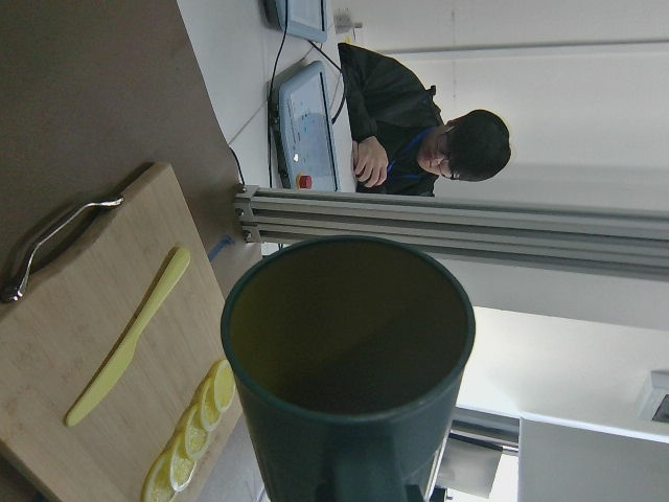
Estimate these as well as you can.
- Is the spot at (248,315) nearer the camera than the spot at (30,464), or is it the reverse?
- The spot at (248,315).
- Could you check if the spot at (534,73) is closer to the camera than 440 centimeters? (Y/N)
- Y.
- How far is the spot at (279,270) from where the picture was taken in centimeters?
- 16.2 centimeters.
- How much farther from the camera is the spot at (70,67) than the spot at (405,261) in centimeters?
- 19.4 centimeters.
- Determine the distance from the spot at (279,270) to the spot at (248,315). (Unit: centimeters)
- 1.8 centimeters.
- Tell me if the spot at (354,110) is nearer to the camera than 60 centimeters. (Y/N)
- N.
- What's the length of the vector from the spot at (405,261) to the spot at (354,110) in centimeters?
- 123.1 centimeters.
